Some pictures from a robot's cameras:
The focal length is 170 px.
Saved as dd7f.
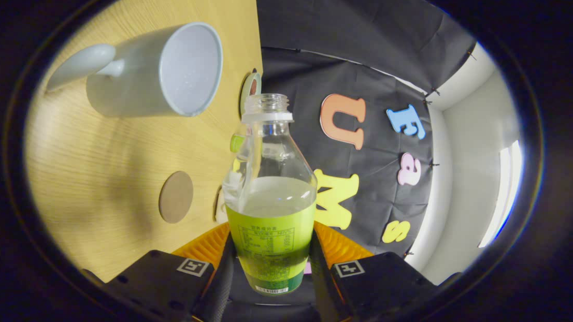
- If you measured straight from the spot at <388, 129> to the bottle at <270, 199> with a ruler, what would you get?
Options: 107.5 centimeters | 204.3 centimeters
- 107.5 centimeters
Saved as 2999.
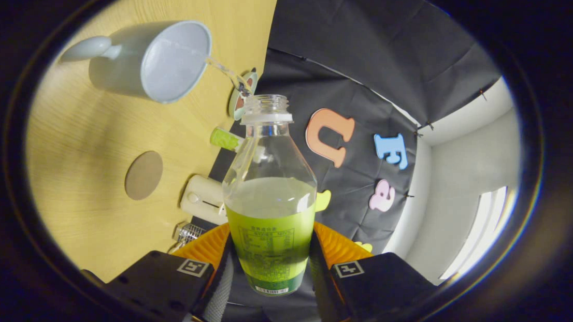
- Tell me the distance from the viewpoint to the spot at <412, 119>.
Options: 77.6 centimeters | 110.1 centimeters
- 110.1 centimeters
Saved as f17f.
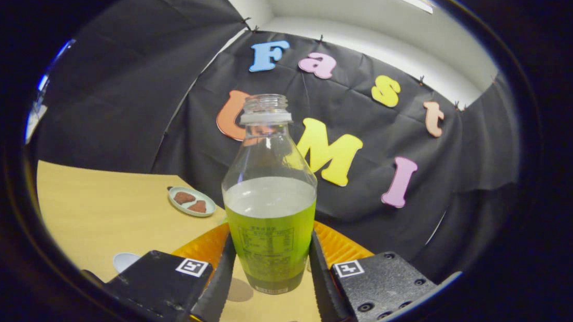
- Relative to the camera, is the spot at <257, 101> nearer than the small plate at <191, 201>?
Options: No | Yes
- Yes
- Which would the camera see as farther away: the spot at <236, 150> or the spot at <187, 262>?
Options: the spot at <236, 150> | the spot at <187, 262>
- the spot at <236, 150>
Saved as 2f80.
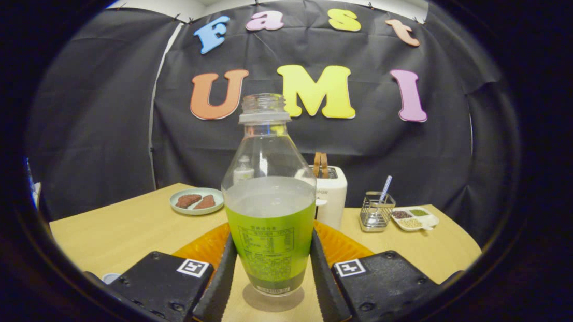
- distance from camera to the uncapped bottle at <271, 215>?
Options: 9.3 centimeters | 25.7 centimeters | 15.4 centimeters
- 9.3 centimeters
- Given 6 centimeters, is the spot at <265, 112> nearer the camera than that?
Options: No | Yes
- No
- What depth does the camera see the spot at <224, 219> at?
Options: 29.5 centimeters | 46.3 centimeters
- 46.3 centimeters
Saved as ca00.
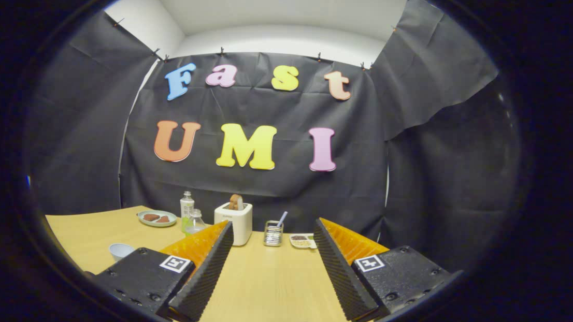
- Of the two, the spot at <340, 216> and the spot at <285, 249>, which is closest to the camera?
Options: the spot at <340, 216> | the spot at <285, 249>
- the spot at <285, 249>
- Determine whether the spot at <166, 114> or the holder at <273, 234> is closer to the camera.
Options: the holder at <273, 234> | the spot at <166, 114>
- the holder at <273, 234>
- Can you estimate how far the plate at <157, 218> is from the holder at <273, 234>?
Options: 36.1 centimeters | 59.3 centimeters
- 59.3 centimeters
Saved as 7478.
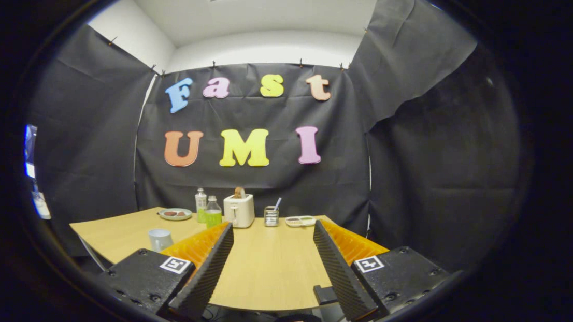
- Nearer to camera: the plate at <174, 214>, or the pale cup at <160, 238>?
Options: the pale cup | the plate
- the pale cup
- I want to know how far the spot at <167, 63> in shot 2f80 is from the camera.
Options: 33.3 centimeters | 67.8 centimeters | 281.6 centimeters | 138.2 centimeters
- 67.8 centimeters
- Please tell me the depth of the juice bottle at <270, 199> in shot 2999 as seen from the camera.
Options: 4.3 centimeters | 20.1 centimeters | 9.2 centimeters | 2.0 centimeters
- 9.2 centimeters
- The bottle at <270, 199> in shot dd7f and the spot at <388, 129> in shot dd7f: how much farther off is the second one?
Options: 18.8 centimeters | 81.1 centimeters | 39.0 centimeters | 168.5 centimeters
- 81.1 centimeters
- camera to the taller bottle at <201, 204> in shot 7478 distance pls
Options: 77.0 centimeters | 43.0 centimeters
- 77.0 centimeters
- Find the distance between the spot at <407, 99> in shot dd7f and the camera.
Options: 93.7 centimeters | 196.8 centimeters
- 93.7 centimeters
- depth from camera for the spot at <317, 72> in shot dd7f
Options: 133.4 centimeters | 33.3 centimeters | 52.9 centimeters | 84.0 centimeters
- 84.0 centimeters
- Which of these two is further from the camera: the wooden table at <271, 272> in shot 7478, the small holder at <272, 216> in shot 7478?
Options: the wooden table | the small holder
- the small holder
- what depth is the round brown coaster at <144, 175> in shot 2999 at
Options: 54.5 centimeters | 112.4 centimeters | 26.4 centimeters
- 26.4 centimeters
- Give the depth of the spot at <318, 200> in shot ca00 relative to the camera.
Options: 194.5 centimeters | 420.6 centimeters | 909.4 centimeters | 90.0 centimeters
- 90.0 centimeters
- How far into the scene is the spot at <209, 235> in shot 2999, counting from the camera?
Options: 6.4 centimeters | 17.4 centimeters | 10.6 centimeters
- 10.6 centimeters
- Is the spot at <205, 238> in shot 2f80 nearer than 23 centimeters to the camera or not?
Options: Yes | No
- Yes
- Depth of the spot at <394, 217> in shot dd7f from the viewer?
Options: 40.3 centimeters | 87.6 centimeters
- 87.6 centimeters
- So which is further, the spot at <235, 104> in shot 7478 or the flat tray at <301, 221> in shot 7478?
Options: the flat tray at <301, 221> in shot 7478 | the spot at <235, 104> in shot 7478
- the spot at <235, 104> in shot 7478
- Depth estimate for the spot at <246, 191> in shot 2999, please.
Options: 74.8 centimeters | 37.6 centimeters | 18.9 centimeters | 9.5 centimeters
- 9.5 centimeters
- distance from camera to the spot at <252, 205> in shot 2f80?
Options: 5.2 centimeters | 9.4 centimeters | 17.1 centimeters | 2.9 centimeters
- 9.4 centimeters
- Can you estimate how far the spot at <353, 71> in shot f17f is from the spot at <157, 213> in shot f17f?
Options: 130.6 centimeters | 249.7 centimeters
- 130.6 centimeters
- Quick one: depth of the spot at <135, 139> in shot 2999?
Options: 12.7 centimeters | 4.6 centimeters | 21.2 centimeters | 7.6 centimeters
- 21.2 centimeters
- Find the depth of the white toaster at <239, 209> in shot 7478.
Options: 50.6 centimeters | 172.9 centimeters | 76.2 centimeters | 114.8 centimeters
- 76.2 centimeters
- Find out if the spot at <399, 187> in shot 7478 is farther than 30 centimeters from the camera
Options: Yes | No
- Yes
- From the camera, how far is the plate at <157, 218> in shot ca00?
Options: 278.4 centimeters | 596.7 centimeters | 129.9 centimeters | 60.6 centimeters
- 60.6 centimeters
